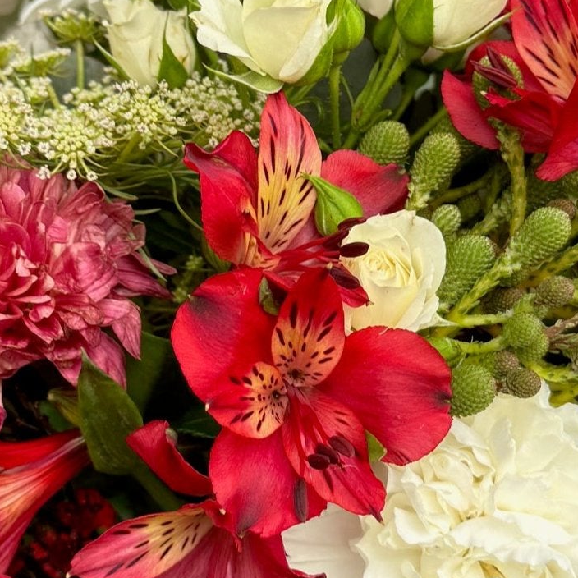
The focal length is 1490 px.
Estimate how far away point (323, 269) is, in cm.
28.1
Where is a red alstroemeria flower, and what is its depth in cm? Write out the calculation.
Location: (304, 398)
Opposite edges: (176, 318), (415, 460)
Apparent span = √((415 - 176)² + (460 - 318)²) = 278 px
Physical span ≈ 5.4 cm
Depth = focal length · physical span / apparent span = 1490 · 5.4 / 278 = 28.9 cm
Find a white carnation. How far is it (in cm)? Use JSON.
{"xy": [483, 552], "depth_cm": 31.8}
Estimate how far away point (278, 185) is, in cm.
30.3
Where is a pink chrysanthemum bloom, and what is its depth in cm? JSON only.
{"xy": [12, 284], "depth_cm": 31.0}
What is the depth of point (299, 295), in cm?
28.6
